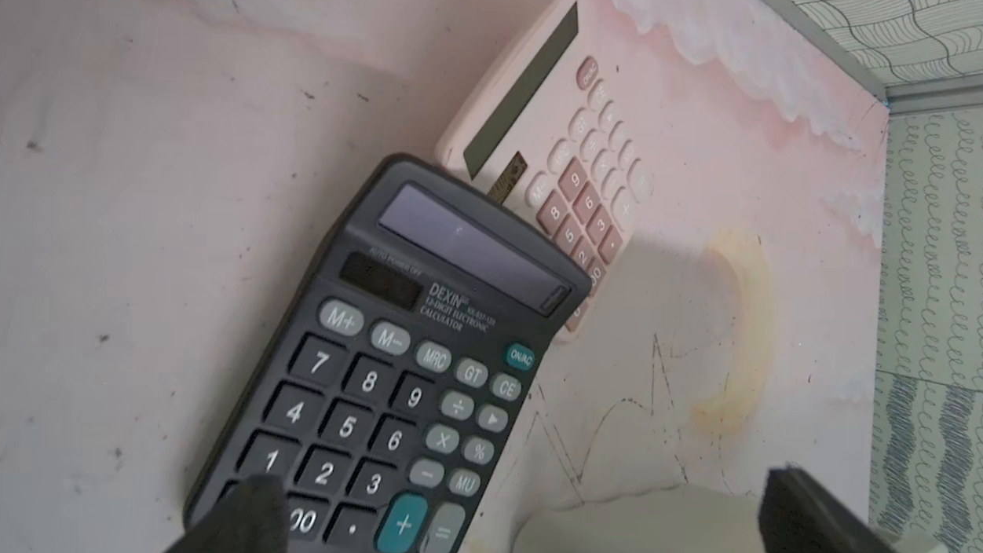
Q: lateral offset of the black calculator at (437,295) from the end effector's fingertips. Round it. Left 4 centimeters.
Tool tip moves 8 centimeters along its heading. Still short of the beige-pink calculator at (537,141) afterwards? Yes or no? Yes.
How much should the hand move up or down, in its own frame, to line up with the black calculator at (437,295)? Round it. Down 4 centimeters.
